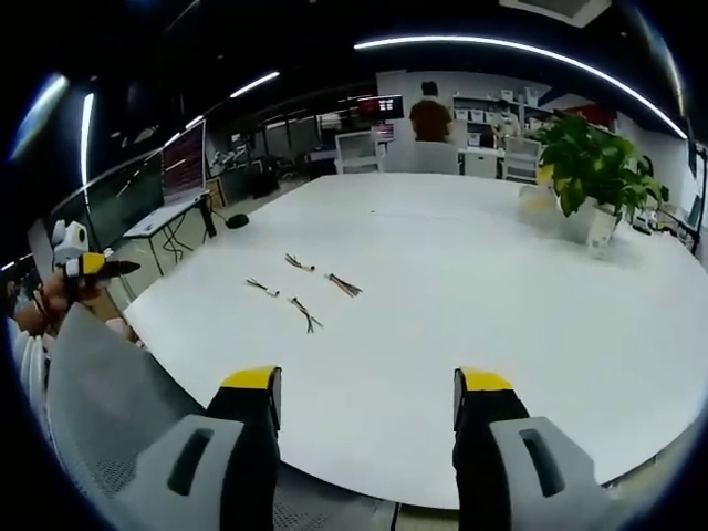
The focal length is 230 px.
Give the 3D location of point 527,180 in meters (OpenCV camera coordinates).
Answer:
(2.007, -1.069, 2.176)

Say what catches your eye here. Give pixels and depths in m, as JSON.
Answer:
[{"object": "person", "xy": [431, 118], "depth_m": 2.016}]

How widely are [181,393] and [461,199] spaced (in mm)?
832

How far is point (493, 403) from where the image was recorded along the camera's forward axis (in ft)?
0.23

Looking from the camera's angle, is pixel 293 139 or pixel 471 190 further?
pixel 293 139

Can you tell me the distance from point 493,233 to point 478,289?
219mm

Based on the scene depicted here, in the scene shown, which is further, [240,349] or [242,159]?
[242,159]

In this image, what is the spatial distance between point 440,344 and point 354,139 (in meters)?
2.47

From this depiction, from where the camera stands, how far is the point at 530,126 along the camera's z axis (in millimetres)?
3407

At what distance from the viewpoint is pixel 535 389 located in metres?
0.17

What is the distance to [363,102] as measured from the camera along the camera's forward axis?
273.7cm

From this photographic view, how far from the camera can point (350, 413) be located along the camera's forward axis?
0.645ft

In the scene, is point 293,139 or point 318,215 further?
point 293,139

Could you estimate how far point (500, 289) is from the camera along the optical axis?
317 millimetres

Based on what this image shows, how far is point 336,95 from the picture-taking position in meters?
4.28

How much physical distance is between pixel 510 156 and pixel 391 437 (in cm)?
300.8

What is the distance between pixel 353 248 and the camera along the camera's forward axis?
47.2cm

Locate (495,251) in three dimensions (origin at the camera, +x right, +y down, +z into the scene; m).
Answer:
(0.262, -0.033, 0.407)
